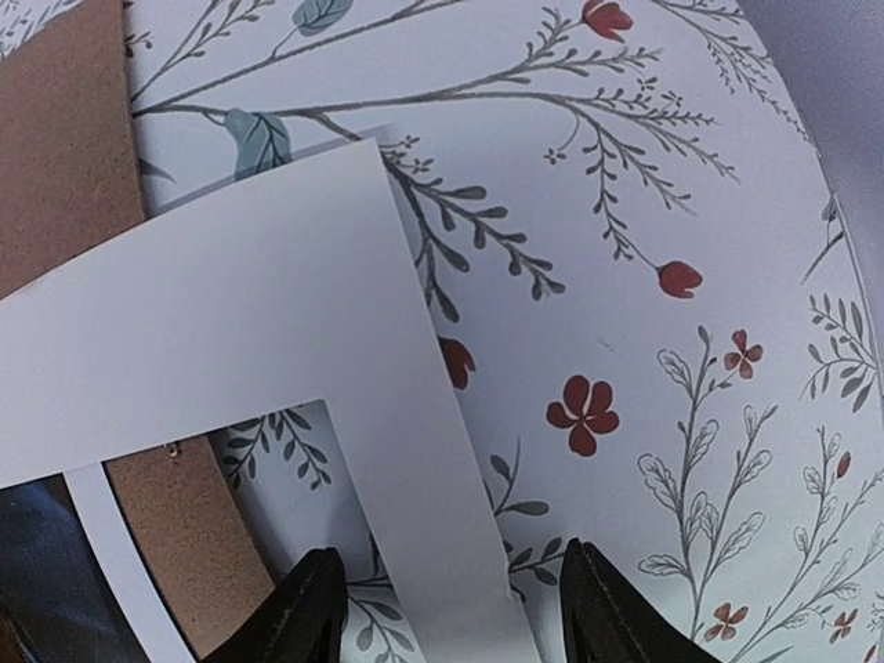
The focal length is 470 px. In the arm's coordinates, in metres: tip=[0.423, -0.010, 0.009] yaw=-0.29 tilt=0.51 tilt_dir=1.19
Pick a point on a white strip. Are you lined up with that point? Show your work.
White strip: at (145, 613)
Spot straight below the gripper: (450, 564)
Error right in the picture ≈ -0.079 m
Error up in the picture ≈ -0.019 m
Picture right, in the arm's axes = (cos(yaw), sin(yaw)) = (cos(-0.29), sin(-0.29)) = (0.958, -0.286)
Picture up, in the arm's axes = (-sin(yaw), cos(yaw)) = (0.286, 0.958)
Move = error right × picture right + error up × picture up = -0.079 × (0.958, -0.286) + (-0.019) × (0.286, 0.958) = (-0.081, 0.004) m
Goal = tip + move = (0.423, -0.010) + (-0.081, 0.004) = (0.342, -0.006) m
Length of the move = √((-0.081)² + 0.004²) = 0.081 m
Lined up (within 0.02 m)? 0.081 ≥ 0.02, so no
